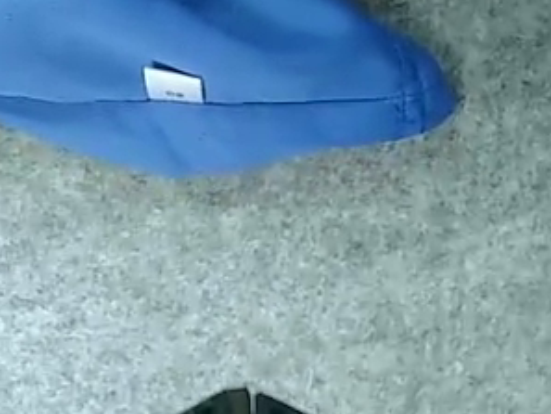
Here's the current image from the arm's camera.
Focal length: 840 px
depth reading for the crumpled blue shirt located at (78, 8)	19cm
depth reading for the spot at (41, 284)	26cm
depth reading for the spot at (383, 30)	21cm
depth reading for the spot at (34, 166)	25cm
depth reading for the spot at (316, 290)	24cm
depth reading for the spot at (212, 362)	25cm
